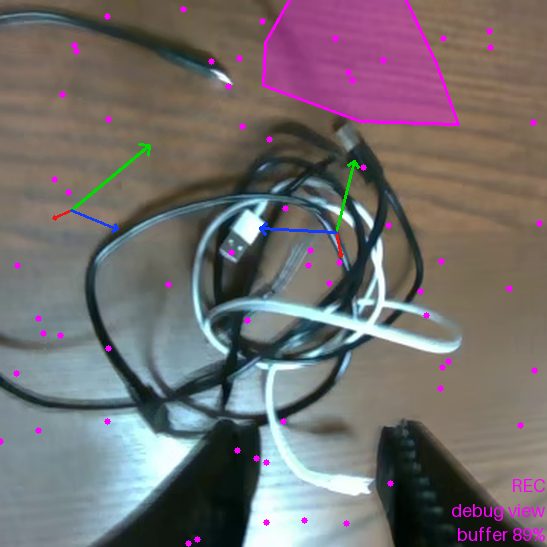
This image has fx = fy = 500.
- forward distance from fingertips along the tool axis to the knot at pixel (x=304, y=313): 16 centimeters
